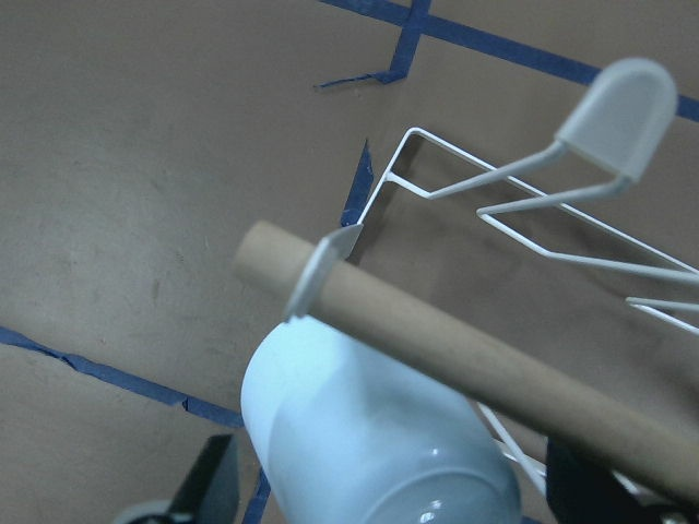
1. What's the distance to the wooden rod near [459, 338] from the camera position in mm? Return JSON.
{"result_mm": 109}
2. So how far is the wooden rod near [459, 338] from the spot at [213, 199] in mm? Return JSON.
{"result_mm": 204}
3. Depth reading at the spot at [99, 164] in mm? Return JSON.
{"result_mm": 282}
4. Can you tell how far the spot at [116, 497] is from the camera in mm? Return JSON.
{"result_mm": 302}
5. Estimate how far from the lens the spot at [213, 199] is. Use mm. Return JSON.
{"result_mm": 279}
